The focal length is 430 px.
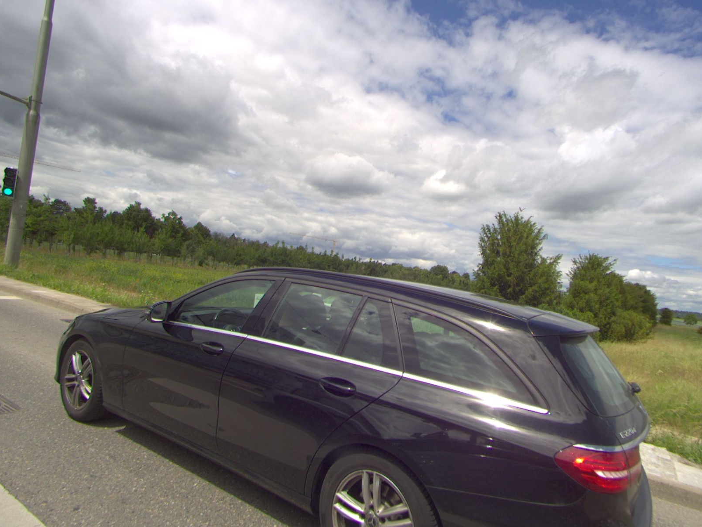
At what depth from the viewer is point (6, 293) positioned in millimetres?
10875

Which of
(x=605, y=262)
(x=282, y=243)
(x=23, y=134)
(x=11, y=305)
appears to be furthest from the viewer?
(x=282, y=243)

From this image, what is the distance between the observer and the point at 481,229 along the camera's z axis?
53.1 feet

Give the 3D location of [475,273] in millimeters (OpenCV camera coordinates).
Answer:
(4793, 381, 16280)

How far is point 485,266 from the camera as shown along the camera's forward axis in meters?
16.0

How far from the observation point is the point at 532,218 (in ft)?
53.0

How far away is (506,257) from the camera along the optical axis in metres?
15.1

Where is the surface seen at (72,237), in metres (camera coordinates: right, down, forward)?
(-28.25, -2.50, 46.10)

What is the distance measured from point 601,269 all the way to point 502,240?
1671 cm

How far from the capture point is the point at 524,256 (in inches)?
588

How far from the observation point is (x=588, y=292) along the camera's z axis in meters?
25.6

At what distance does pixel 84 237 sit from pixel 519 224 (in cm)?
4841

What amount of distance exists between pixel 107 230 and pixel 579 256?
160 feet

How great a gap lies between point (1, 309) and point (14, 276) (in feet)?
20.0

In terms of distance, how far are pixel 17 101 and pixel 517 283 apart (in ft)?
56.0

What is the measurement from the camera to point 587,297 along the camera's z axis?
25.2 meters

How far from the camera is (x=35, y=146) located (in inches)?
575

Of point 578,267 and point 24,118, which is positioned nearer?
point 24,118

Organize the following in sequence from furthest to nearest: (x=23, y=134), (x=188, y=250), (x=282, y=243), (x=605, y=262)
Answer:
(x=282, y=243) → (x=188, y=250) → (x=605, y=262) → (x=23, y=134)

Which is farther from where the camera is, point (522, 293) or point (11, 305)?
point (522, 293)

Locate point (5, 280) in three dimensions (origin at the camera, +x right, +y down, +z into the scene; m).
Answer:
(-9.38, 0.45, 12.44)

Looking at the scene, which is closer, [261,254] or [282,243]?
[261,254]

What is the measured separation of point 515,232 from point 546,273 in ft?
5.99
